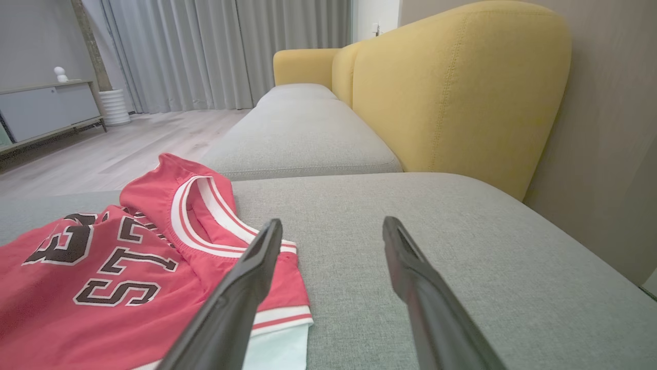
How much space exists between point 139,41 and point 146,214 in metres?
4.13

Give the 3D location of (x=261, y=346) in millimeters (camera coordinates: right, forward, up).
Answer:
(-48, 178, -100)

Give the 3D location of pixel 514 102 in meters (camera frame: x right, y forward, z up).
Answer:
(0.393, 0.526, 0.219)

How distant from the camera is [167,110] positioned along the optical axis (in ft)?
11.46

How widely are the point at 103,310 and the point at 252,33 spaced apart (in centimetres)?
378.2

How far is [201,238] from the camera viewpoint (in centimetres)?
26.8

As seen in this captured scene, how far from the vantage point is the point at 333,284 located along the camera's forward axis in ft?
0.77

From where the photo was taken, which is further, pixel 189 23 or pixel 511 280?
pixel 189 23

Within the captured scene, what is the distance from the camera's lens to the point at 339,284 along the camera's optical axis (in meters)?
0.23

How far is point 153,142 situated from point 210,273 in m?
2.43

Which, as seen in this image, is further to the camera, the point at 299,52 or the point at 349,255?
the point at 299,52

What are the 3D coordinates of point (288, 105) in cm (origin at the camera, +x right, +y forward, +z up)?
(-19.8, 123.3, 48.8)

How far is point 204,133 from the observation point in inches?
91.06

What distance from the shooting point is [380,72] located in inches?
36.53

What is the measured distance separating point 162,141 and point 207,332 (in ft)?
8.44

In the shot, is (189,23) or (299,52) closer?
(299,52)

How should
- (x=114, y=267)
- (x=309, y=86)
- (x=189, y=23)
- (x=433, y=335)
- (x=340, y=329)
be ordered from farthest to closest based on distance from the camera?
(x=189, y=23) → (x=309, y=86) → (x=114, y=267) → (x=340, y=329) → (x=433, y=335)

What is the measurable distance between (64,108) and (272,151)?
2.61m

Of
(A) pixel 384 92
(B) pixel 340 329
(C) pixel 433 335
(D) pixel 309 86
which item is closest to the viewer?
(C) pixel 433 335

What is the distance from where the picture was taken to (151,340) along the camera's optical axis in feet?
0.59

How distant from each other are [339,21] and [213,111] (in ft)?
6.59

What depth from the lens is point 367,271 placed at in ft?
0.82

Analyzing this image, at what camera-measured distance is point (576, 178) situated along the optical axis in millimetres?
538
